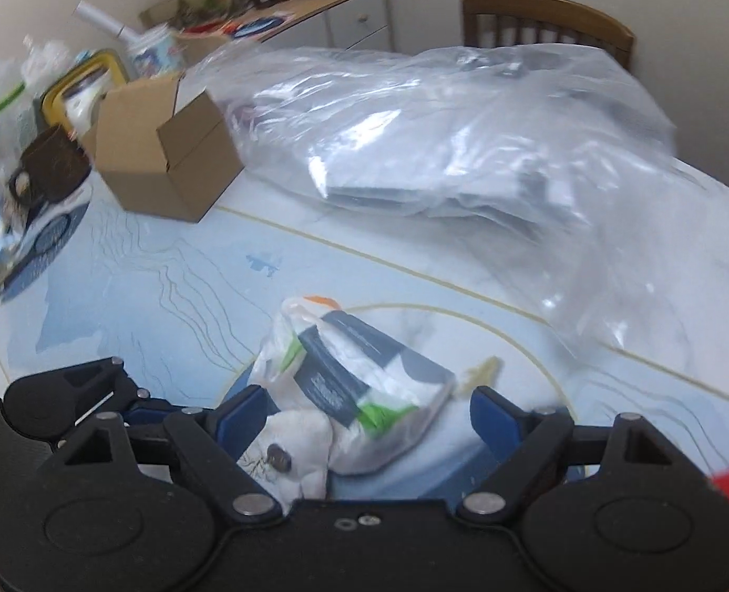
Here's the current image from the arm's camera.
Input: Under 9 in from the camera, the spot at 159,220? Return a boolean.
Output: False
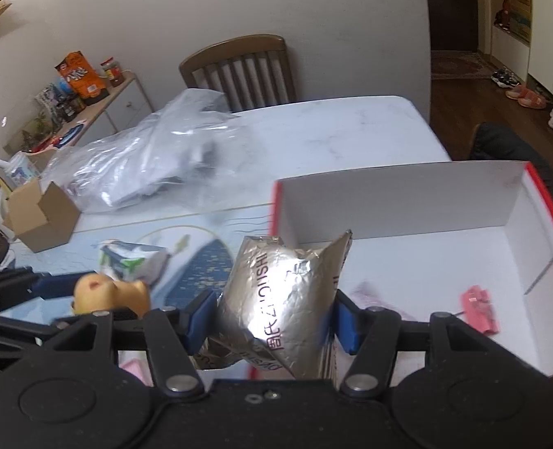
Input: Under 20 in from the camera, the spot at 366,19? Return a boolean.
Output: False
